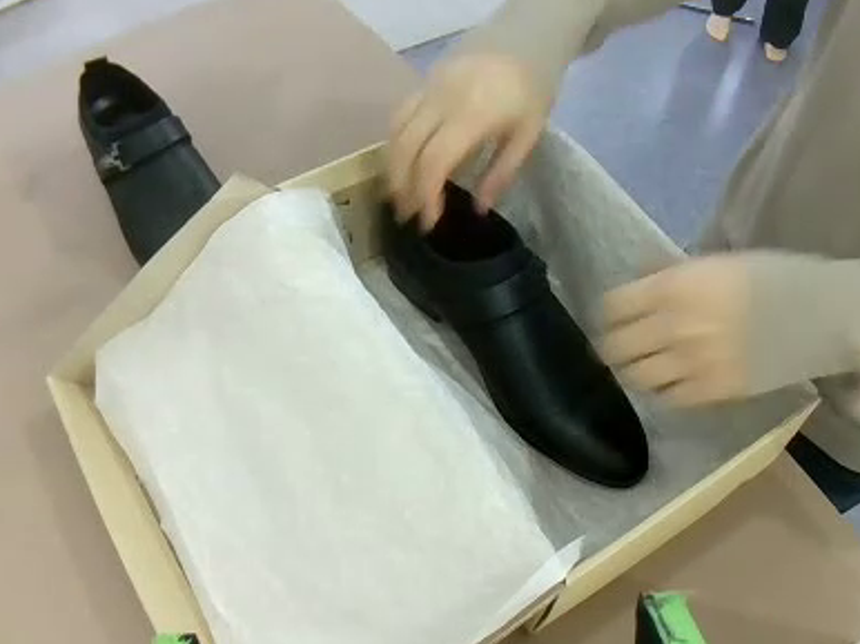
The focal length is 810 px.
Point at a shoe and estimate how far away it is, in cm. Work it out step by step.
Location: (466, 272)
Edges: (479, 371), (560, 305)
Size in pixels = sqrt((560 - 479)**2 + (371 - 305)**2) = 104 px
Real size ~ 7.3 cm
Depth = focal length * real size / size in pixels = 810 * 7.3 / 104 = 56.9 cm
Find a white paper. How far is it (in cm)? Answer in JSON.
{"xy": [353, 535], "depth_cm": 46.5}
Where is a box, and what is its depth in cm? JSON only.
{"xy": [353, 179], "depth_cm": 57.8}
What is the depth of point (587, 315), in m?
0.613
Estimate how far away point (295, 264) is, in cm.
51.4
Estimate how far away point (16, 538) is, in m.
0.527
